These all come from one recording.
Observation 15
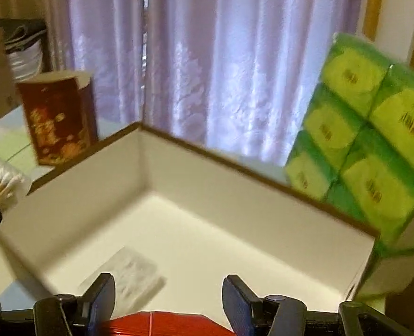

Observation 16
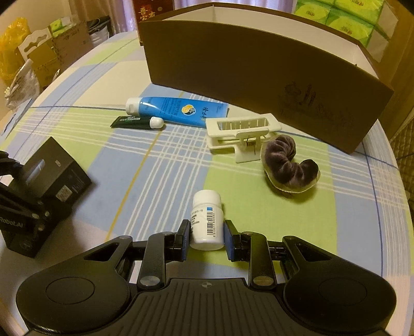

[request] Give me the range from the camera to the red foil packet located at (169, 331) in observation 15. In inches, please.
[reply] 4.1 in
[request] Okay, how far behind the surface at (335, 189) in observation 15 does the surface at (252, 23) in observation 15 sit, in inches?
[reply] 33.1 in
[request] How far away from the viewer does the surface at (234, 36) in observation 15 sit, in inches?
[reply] 53.5 in
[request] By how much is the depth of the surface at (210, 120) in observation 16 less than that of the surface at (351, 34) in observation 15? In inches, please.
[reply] 36.8 in
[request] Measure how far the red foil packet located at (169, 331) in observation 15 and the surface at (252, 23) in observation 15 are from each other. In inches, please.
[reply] 53.1 in
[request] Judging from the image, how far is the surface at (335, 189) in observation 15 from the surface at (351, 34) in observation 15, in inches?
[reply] 37.4 in
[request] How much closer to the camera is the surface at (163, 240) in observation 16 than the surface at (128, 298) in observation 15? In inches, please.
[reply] 10.6 in
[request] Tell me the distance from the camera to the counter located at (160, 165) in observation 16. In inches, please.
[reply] 8.3 in
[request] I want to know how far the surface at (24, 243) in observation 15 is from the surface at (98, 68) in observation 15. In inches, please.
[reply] 55.4 in
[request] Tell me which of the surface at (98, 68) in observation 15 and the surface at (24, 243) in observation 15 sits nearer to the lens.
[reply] the surface at (24, 243) in observation 15
